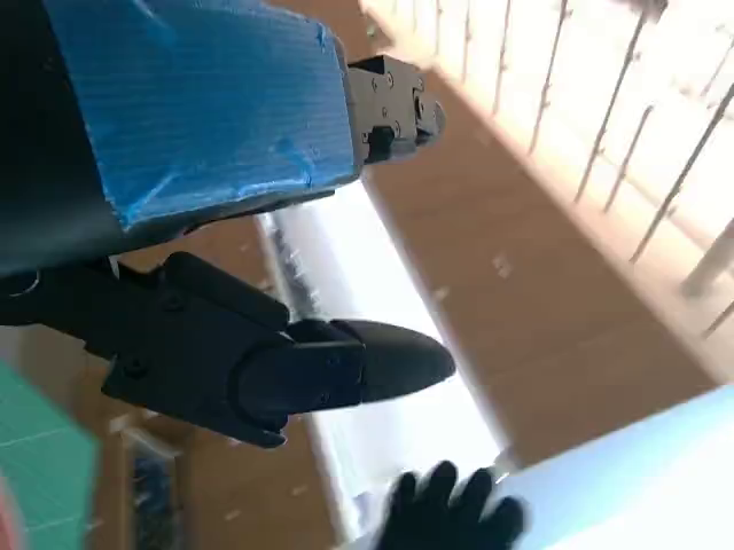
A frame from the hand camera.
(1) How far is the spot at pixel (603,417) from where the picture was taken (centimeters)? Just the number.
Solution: 169.0
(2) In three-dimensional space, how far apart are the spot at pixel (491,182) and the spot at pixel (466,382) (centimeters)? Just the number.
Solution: 114.5
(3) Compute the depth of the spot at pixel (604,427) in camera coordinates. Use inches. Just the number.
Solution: 65.7
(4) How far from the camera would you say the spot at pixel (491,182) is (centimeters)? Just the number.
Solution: 243.4
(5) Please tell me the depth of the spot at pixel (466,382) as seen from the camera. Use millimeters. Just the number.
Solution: 1844
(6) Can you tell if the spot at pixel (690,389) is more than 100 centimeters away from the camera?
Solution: Yes.
